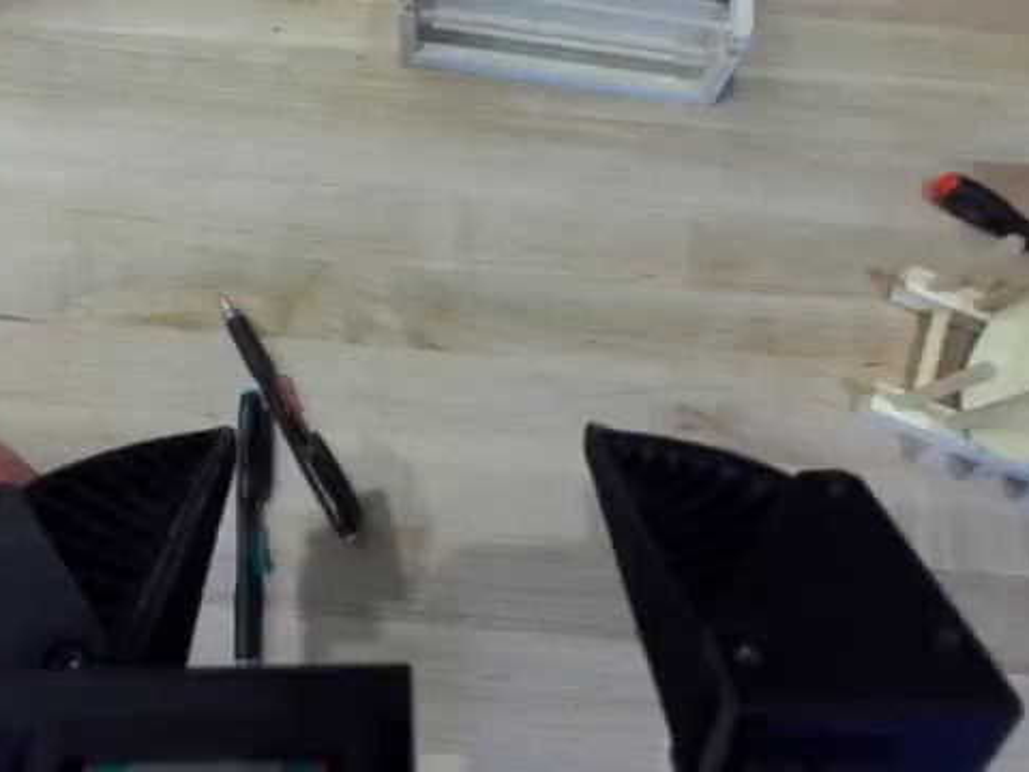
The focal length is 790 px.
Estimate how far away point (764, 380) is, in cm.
40.1
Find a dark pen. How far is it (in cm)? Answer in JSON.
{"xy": [331, 485], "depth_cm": 38.0}
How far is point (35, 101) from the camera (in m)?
0.452
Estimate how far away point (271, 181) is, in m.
0.436
